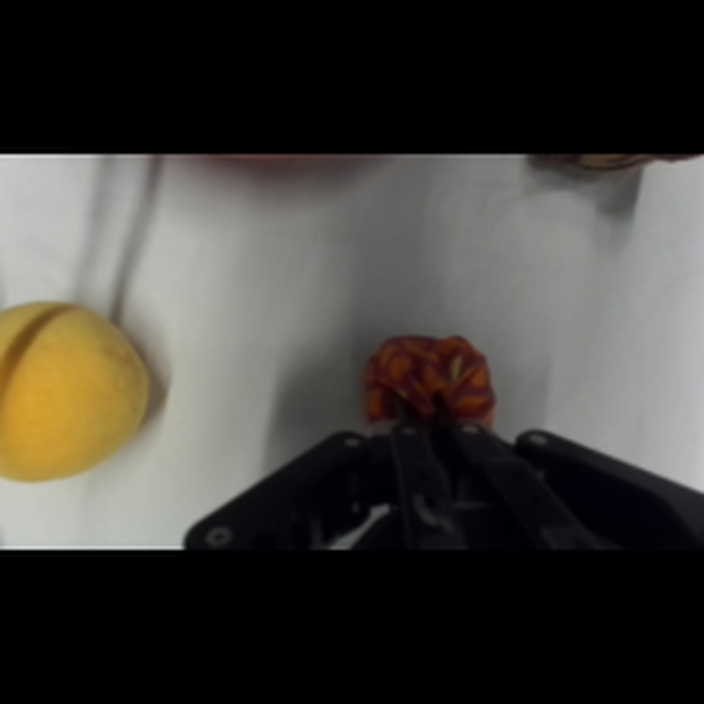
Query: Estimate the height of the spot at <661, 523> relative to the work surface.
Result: Its height is 0.108 metres.
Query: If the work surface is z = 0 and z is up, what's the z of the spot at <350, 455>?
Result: Its height is 0.081 metres.
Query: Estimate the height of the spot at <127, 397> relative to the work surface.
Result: Its height is 0.036 metres.
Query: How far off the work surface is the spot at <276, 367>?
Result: Its height is 0.000 metres.
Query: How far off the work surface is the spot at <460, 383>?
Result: It's 0.044 metres up.
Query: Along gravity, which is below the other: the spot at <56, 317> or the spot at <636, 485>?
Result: It's the spot at <56, 317>.
